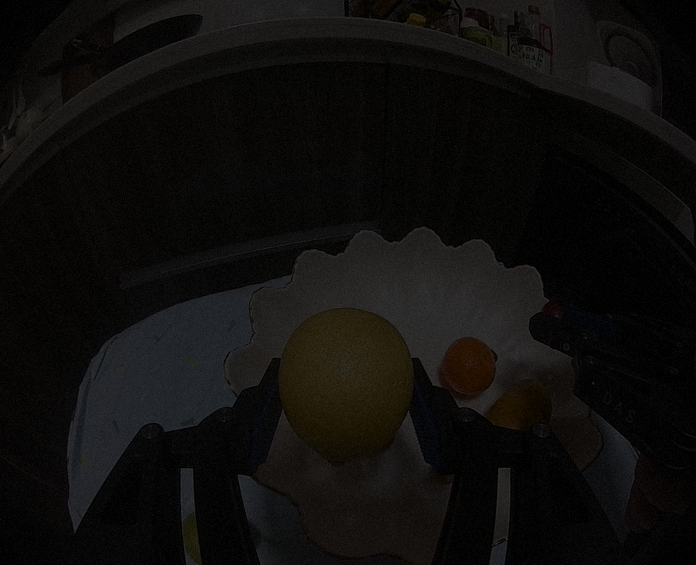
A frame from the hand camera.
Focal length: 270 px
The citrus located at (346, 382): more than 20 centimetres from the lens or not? No
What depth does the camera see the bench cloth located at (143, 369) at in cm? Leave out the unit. 21.7
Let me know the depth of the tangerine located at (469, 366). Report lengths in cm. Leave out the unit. 18.0
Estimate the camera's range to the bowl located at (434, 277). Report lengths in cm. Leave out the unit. 26.6
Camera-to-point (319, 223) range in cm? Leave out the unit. 49.3
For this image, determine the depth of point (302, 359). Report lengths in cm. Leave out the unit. 8.9
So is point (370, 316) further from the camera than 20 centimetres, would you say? No
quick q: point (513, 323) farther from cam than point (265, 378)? Yes
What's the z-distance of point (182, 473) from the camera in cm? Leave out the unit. 15.2
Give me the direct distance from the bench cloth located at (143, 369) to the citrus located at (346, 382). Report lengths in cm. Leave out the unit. 25.6
